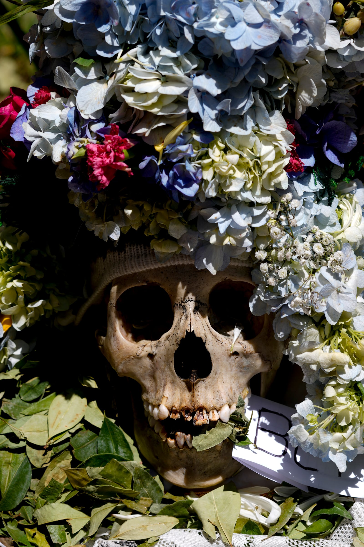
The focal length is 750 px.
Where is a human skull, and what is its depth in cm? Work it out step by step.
Position in the image: (186, 360)
Endpoints: (182, 258), (193, 486)
Size in pixels = sqrt((193 - 182)**2 + (486 - 258)**2) = 228 px
Actual size ~ 16.7 cm
Depth = focal length * actual size / size in pixels = 750 * 16.7 / 228 = 54.9 cm
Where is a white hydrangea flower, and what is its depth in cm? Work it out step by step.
Position in the image: (49, 128)
Endpoints: (41, 158), (56, 94)
Size in pixels = sqrt((56 - 41)**2 + (158 - 94)**2) = 66 px
Actual size ~ 4.4 cm
Depth = focal length * actual size / size in pixels = 750 * 4.4 / 66 = 50.0 cm
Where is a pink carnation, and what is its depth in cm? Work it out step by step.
Position in the image: (107, 158)
Endpoints: (97, 189), (118, 128)
Size in pixels = sqrt((118 - 97)**2 + (189 - 128)**2) = 65 px
Actual size ~ 4.0 cm
Depth = focal length * actual size / size in pixels = 750 * 4.0 / 65 = 46.2 cm
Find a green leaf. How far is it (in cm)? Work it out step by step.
Position in the image: (145, 527)
Endpoints: (109, 537), (178, 521)
Size in pixels = sqrt((178 - 109)**2 + (537 - 521)**2) = 71 px
Actual size ~ 5.0 cm
Depth = focal length * actual size / size in pixels = 750 * 5.0 / 71 = 52.8 cm
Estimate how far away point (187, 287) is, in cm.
53.0
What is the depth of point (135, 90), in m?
0.457
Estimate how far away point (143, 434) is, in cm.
58.6
